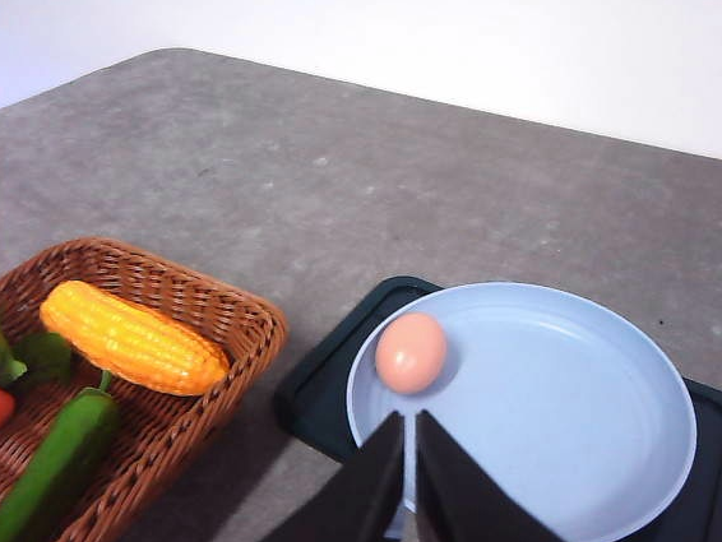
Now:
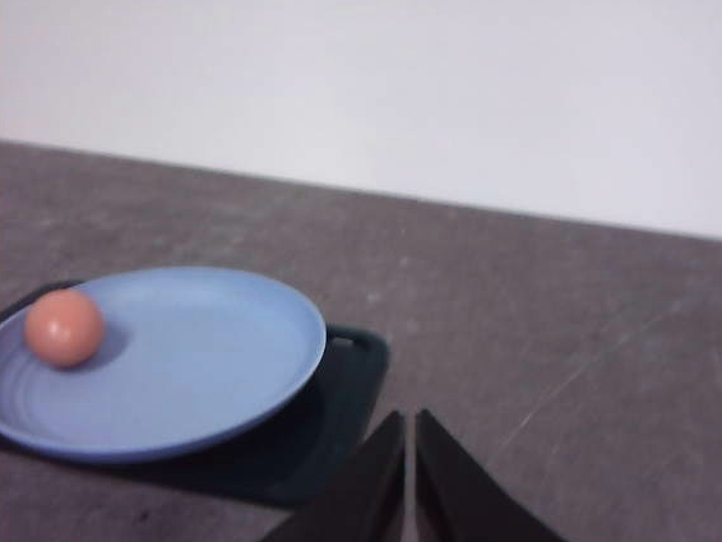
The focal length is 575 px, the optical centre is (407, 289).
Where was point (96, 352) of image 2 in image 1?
[436, 379]
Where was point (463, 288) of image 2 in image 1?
out of view
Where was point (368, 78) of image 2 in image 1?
out of view
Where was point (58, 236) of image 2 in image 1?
[382, 209]
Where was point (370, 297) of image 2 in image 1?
[717, 331]
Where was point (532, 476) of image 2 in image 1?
out of view
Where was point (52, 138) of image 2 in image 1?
[361, 76]
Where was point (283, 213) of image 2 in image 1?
[597, 188]
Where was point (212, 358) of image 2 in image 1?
[553, 405]
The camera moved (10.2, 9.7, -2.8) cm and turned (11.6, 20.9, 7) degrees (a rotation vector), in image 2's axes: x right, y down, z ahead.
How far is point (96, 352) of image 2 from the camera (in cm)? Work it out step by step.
In image 1: (436, 379)
Lens distortion: small
Without the rotation = (436, 379) rotated by (-11.6, -20.9, -7) degrees = (235, 522)
Disparity in y = 522 - 352 = 170 px
Pixels from centre = 522 - 289 = 233 px
Depth = (focal length * move down - pixels from centre * move ahead) / disparity = (575 * 9.7 - 233 * (-2.8)) / 170 = (5577.5 - (-652.4)) / 170 = 6229.9 / 170 = 36.6 cm
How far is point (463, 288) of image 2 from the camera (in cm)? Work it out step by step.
In image 1: out of view, so can't triangulate
Depth by eye ≈ 52.8 cm
